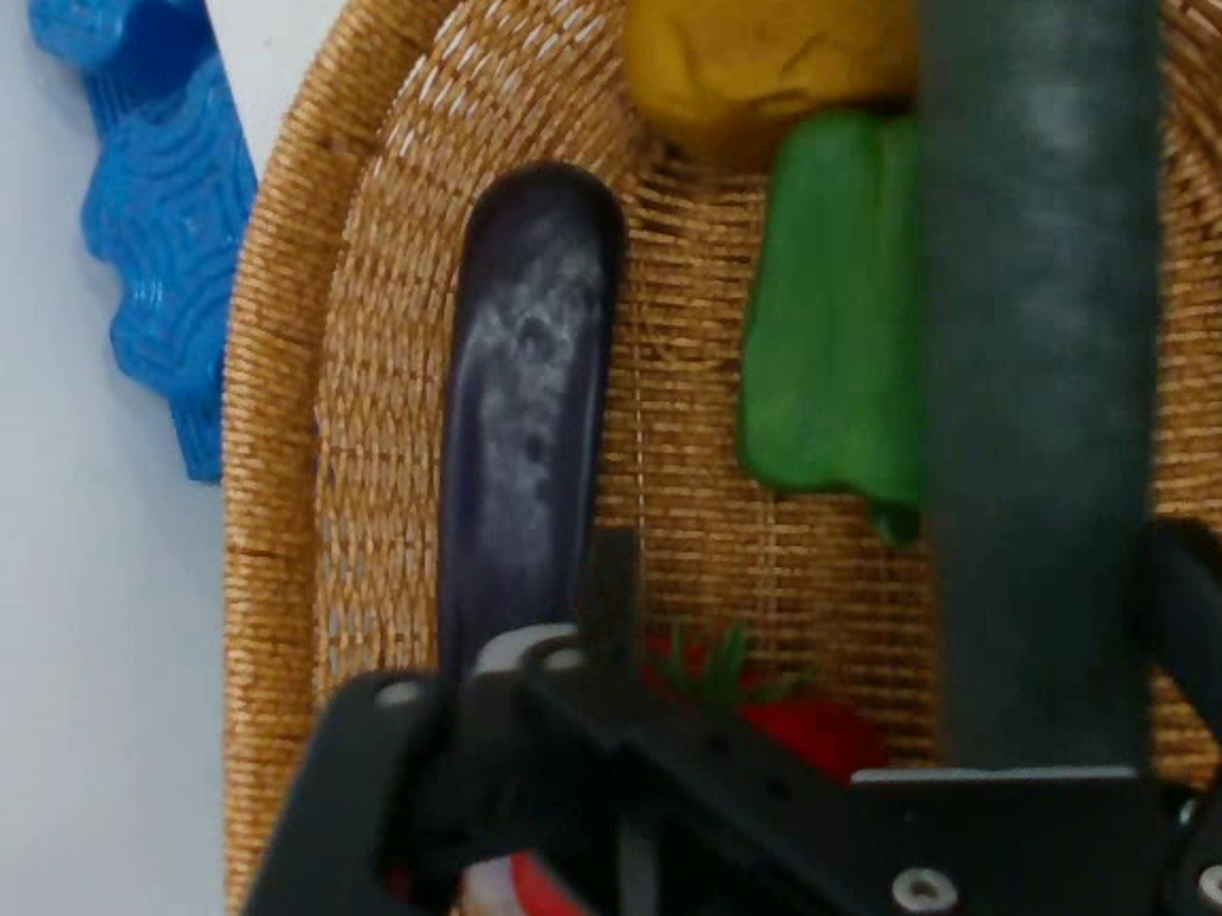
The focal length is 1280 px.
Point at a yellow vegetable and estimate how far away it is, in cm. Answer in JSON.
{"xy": [766, 26], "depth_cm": 25.0}
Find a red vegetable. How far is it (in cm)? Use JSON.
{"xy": [819, 734], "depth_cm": 27.5}
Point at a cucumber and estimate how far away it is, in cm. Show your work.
Location: (1036, 343)
Edge pixels: (925, 345), (1157, 340)
Apparent size = √((1157 - 925)² + (345 - 340)²) = 232 px
Physical size ≈ 3.1 cm
Distance = focal length × physical size / apparent size = 1280 × 3.1 / 232 = 17.1 cm
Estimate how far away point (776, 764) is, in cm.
11.3
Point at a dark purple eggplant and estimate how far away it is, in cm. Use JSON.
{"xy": [525, 387], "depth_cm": 28.5}
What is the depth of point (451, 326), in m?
0.310
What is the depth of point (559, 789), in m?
0.133
